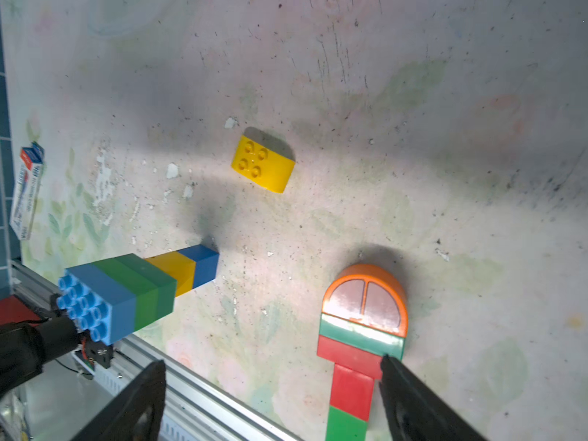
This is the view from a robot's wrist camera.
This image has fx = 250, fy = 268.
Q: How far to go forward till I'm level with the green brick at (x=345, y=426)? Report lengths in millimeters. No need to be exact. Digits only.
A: 55
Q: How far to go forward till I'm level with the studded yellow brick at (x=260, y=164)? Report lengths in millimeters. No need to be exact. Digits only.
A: 169
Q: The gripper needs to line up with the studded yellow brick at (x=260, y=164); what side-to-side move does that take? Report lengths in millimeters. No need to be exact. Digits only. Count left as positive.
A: 8
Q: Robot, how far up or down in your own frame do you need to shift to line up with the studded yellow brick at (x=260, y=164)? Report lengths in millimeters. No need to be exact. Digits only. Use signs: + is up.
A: 34
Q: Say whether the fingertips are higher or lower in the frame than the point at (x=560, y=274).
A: lower
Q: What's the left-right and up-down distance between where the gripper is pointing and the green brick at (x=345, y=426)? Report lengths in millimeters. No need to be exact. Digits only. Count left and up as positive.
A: [-65, -143]
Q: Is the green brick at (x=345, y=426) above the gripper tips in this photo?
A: no
